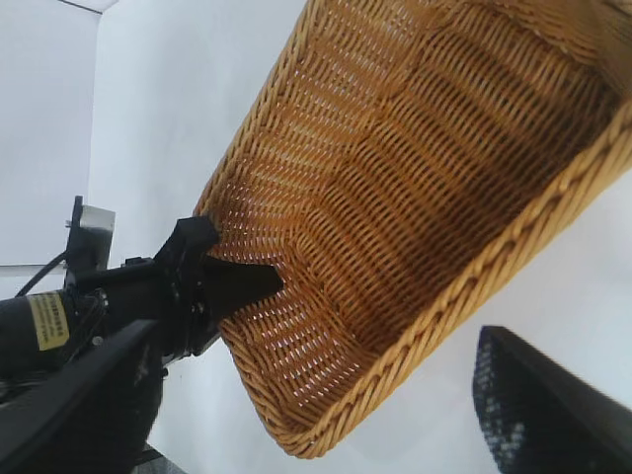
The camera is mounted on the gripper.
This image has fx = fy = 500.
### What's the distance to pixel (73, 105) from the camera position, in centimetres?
Roughly 77.1 centimetres.

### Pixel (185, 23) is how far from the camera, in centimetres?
56.0 centimetres from the camera.

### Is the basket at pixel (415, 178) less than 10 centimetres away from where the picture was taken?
No.

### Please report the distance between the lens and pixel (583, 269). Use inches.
The depth is 10.3 inches.

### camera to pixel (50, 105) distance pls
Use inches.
Somewhere near 29.5 inches.

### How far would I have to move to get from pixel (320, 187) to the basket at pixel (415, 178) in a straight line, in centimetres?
About 7.9 centimetres.

